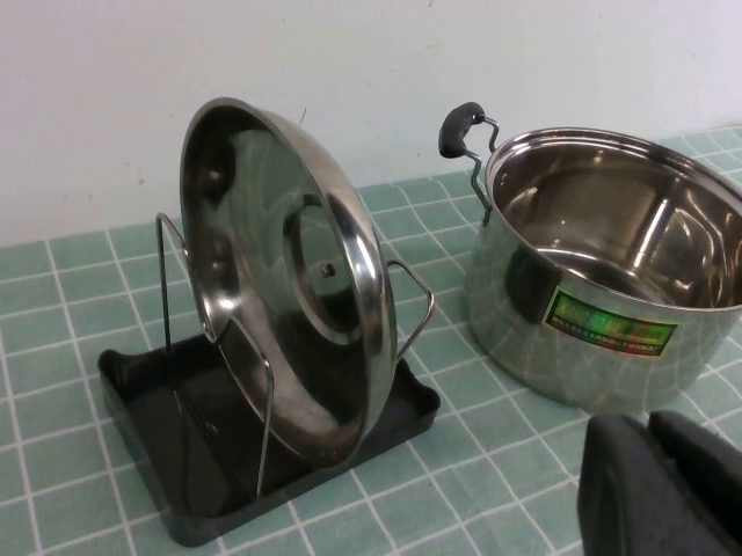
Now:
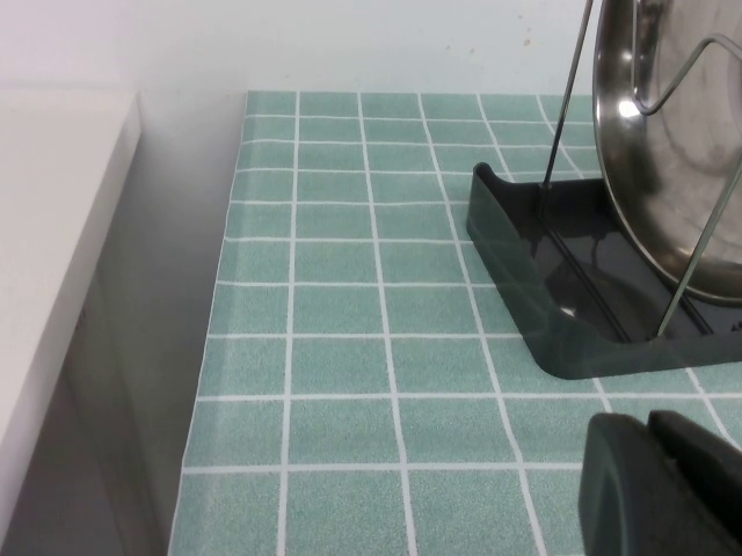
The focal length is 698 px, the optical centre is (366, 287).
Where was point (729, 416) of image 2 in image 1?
[318, 539]
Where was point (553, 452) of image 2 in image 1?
out of view
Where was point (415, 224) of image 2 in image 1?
[56, 411]
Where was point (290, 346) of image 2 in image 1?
out of view
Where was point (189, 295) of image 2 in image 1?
out of view
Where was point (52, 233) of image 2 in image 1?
out of view
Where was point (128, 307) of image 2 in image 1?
out of view
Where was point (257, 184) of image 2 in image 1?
out of view
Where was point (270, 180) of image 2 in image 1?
out of view
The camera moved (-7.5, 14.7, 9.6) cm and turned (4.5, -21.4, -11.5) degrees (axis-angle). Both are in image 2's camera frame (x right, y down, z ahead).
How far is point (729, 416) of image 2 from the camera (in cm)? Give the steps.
Match in image 1: (318, 539)
Lens distortion: small
With the camera's turn undone = (318, 539) rotated by (-4.5, 21.4, 11.5) degrees = (527, 624)
Shift in y = 624 - 416 = 208 px
Pixels from centre = 624 - 287 = 337 px
Depth = (focal length × move down - pixels from centre × move ahead) / shift = (698 × 14.7 - 337 × 9.6) / 208 = (10260.6 - 3235.2) / 208 = 7025.4 / 208 = 33.8 cm
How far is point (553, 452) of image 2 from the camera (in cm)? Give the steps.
Match in image 1: out of view, so can't triangulate
Depth ≈ 32.0 cm
